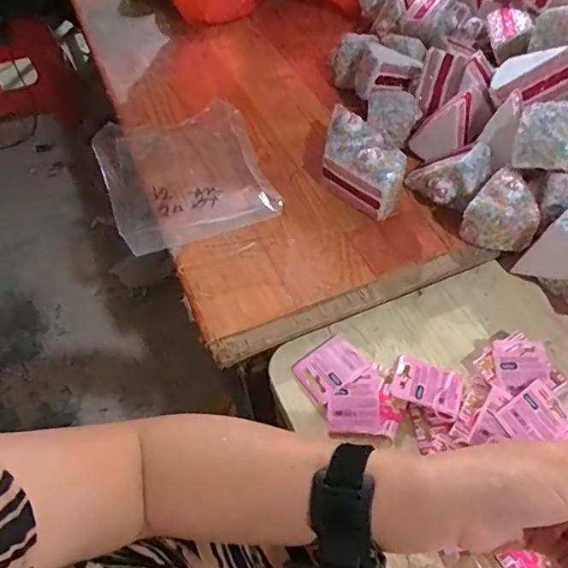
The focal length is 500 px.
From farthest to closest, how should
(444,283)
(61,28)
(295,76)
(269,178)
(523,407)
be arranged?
1. (61,28)
2. (295,76)
3. (269,178)
4. (444,283)
5. (523,407)

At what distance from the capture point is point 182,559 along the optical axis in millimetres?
493

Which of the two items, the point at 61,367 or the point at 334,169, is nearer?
the point at 334,169

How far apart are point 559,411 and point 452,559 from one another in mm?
154

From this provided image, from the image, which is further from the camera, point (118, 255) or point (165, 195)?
point (118, 255)

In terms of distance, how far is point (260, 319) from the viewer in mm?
484

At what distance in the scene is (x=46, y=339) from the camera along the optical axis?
4.536 ft

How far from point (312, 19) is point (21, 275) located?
1255 mm

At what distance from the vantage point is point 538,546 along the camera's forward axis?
11.94 inches

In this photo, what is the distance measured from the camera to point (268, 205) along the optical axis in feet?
1.794

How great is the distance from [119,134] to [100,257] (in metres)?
0.864

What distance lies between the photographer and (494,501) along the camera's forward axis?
0.867 ft

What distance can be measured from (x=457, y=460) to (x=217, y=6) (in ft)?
2.623

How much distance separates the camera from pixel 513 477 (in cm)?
26.3

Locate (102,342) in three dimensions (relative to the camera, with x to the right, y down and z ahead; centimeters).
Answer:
(-49.3, 15.9, 135.5)

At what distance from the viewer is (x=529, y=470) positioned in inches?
10.37

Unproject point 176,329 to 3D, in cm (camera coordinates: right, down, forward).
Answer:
(-32.1, 13.7, 149.6)

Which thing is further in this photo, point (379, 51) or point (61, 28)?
point (61, 28)

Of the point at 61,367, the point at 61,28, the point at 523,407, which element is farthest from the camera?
the point at 61,28

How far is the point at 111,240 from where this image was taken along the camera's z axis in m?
1.452

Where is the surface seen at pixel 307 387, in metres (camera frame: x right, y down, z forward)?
(0.022, 0.096, 0.459)

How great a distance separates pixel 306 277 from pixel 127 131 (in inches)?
13.48

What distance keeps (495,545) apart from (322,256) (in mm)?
311
